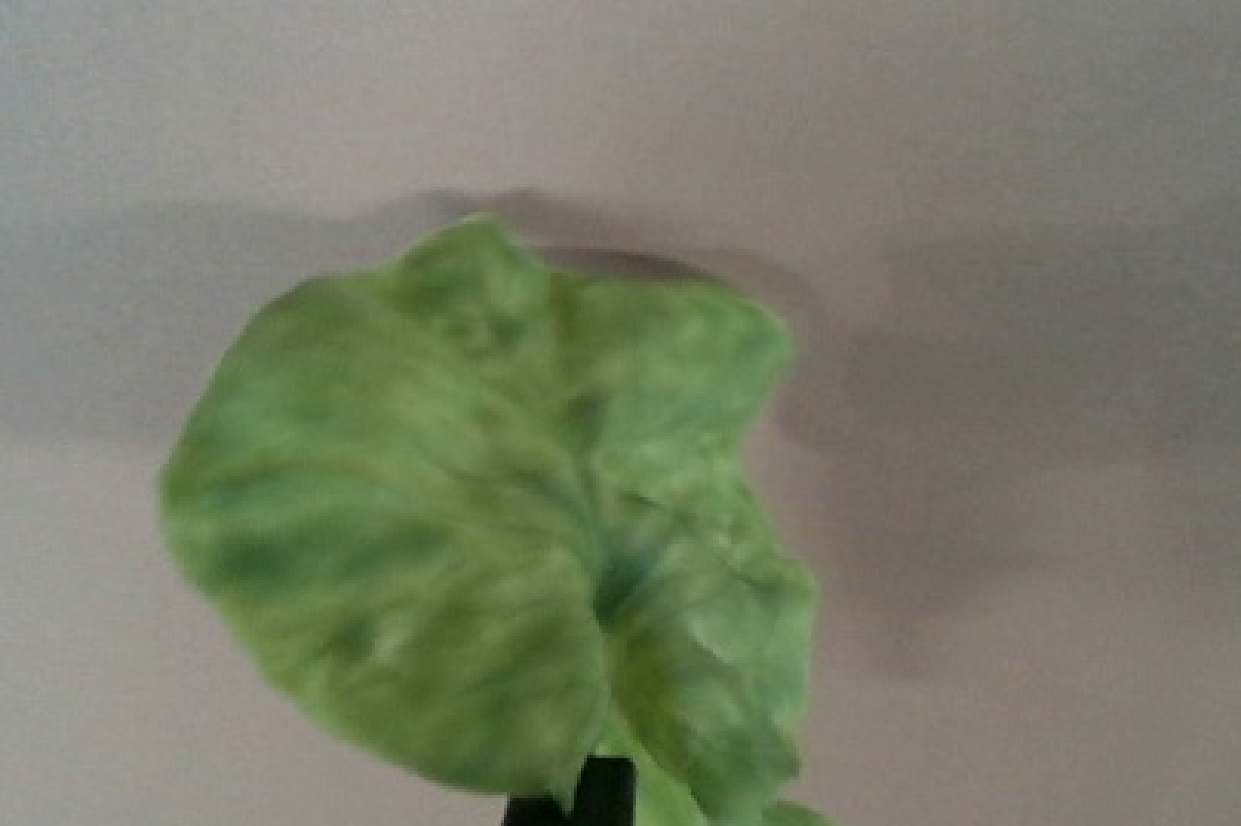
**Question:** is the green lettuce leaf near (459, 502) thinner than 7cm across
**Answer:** No.

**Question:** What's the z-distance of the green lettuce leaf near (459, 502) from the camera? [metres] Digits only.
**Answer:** 0.167

